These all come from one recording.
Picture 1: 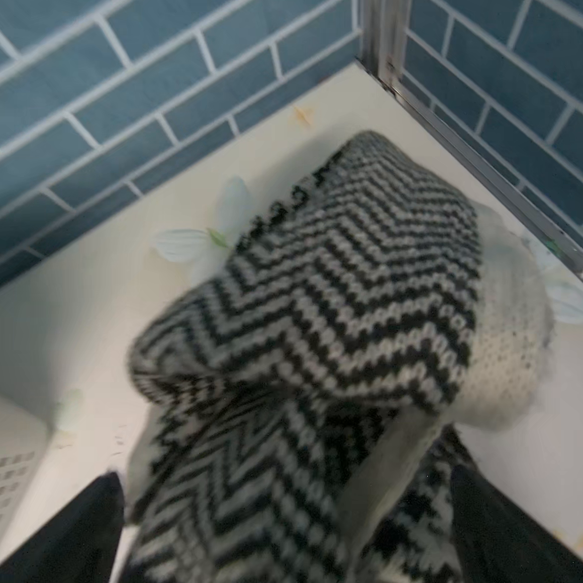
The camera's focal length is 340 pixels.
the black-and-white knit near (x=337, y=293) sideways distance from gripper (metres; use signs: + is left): -0.019
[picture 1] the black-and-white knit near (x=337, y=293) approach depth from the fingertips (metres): 0.032
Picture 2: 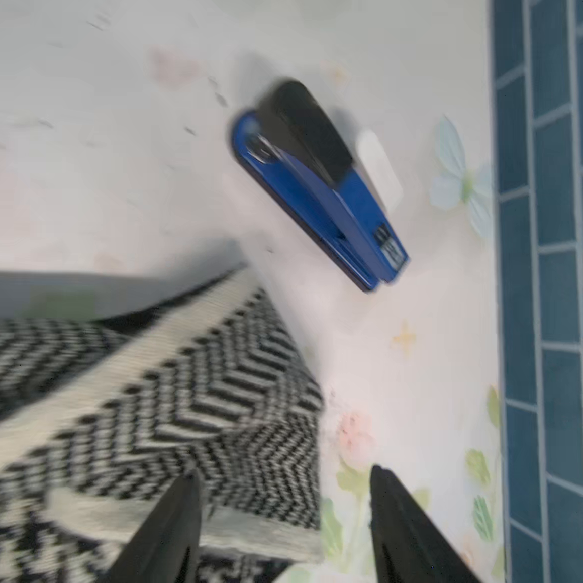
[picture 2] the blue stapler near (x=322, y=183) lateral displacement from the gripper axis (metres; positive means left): -0.028
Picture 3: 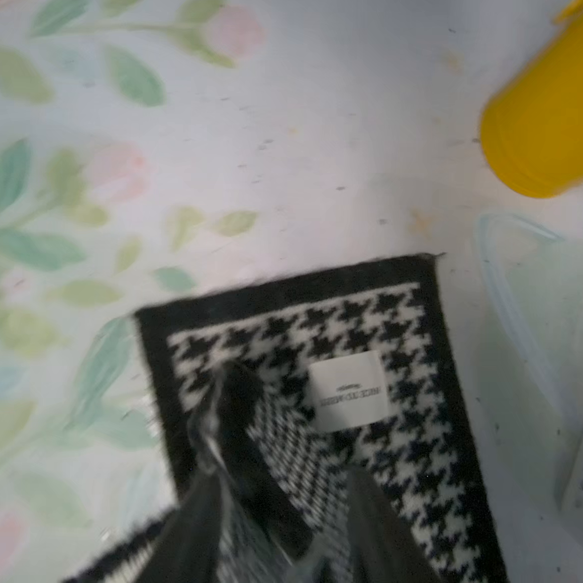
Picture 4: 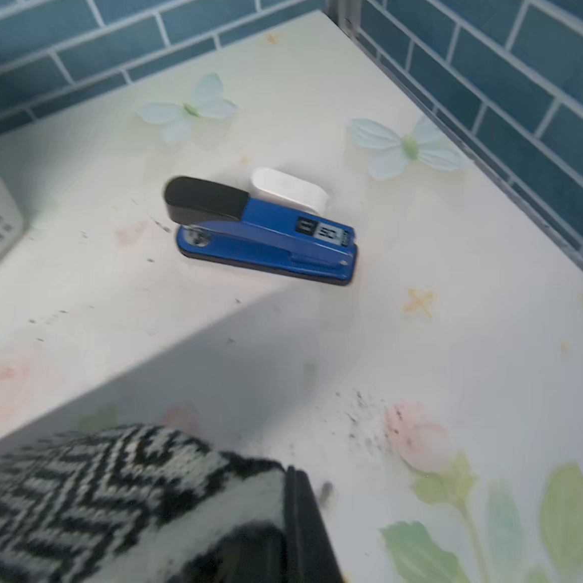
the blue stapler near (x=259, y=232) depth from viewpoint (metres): 0.251
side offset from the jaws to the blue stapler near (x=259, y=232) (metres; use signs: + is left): 0.012
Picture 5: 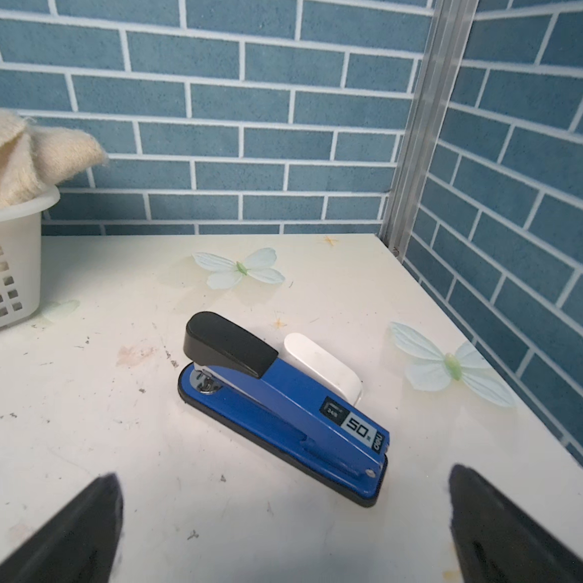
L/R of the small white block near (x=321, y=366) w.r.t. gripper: right
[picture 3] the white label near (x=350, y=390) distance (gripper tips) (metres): 0.134
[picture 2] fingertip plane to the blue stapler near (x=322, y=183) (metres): 0.152
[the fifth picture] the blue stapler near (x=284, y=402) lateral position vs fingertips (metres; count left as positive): -0.005
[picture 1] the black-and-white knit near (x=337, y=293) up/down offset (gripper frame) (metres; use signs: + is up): 0.040
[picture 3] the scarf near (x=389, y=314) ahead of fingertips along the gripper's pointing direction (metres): 0.141
